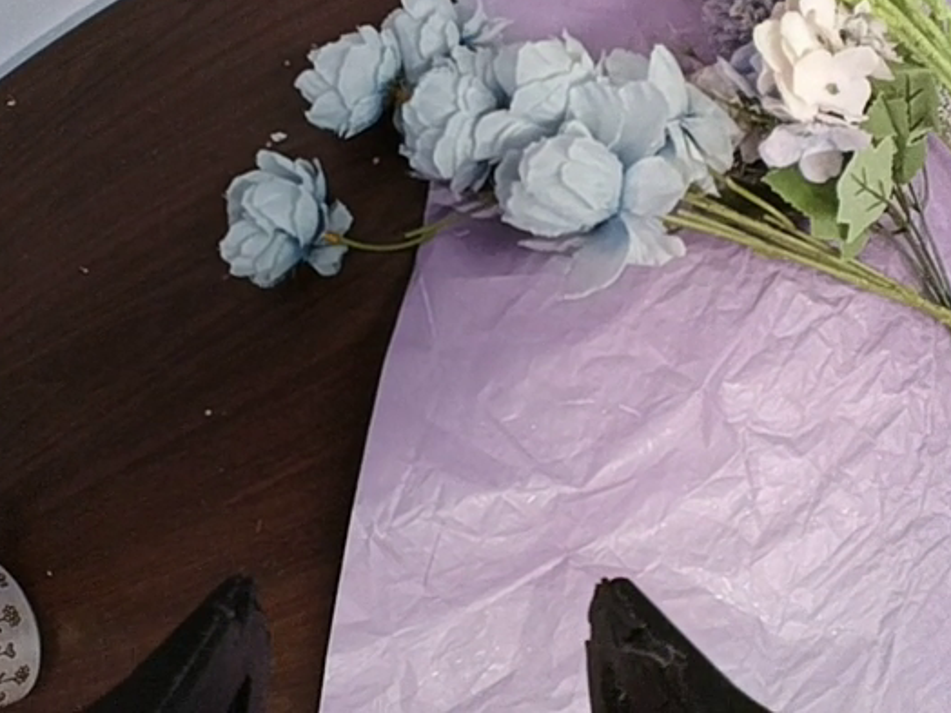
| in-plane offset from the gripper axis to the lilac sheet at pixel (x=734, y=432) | 13.2 centimeters to the right / 6.3 centimeters down |
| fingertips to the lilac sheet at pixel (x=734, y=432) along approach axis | 12.7 centimeters |
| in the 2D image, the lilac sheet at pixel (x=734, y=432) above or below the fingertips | above |
